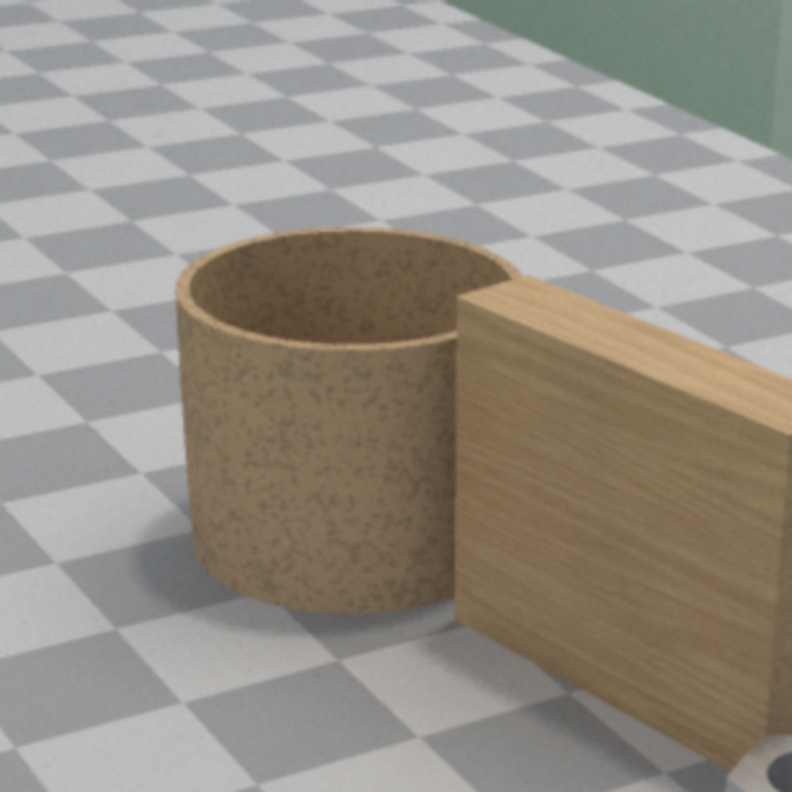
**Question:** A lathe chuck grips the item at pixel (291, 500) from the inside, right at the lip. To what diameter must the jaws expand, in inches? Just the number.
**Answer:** 4

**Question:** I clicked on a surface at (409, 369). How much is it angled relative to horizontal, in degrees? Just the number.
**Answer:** 90

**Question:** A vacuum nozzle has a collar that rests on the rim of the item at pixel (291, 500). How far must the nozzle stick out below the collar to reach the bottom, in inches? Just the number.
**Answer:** 3

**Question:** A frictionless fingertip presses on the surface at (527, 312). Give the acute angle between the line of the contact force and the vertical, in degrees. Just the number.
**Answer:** 1

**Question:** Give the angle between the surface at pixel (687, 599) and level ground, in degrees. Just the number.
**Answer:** 90

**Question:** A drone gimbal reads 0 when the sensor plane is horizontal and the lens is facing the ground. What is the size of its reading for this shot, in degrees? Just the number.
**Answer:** 67

